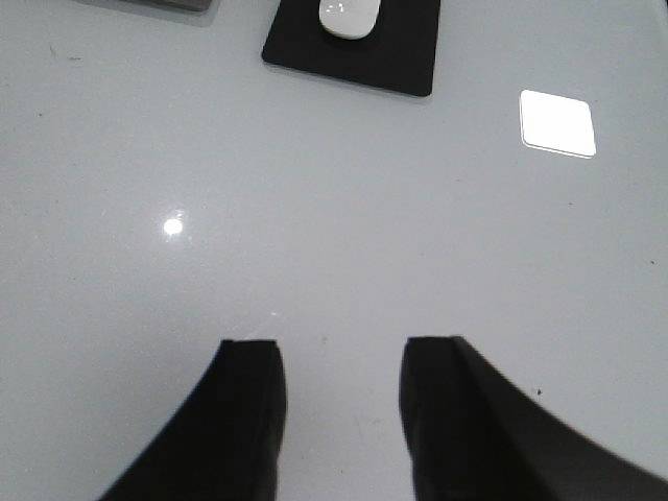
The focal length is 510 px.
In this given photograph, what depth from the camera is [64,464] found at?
0.961 feet

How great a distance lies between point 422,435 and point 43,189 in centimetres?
37.5

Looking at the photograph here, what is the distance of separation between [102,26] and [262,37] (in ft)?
0.480

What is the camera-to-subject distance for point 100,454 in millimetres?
298

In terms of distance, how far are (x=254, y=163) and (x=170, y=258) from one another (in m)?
0.106

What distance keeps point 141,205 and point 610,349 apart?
1.182 feet

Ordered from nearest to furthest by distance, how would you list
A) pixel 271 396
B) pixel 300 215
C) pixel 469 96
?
pixel 271 396 < pixel 300 215 < pixel 469 96

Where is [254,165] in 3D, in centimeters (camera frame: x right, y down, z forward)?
(-6.3, -6.0, 42.0)

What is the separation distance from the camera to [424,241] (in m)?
0.403

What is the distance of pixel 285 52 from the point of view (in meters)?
0.492

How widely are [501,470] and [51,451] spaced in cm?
30.0

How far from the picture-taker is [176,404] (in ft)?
1.042

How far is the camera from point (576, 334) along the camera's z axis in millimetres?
378

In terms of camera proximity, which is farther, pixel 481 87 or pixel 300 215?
pixel 481 87

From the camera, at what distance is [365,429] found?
0.324 meters

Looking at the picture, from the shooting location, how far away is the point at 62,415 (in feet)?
1.004

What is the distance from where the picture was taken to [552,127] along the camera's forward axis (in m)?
0.489

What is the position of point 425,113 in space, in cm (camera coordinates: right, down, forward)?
(8.7, -11.6, 47.7)

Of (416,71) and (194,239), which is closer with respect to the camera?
(194,239)

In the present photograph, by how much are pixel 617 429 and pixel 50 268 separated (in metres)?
0.396

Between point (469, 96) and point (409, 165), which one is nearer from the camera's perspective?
point (409, 165)

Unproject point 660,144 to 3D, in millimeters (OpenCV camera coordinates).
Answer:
(315, -90, 497)

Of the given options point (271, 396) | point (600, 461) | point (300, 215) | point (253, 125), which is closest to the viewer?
point (600, 461)
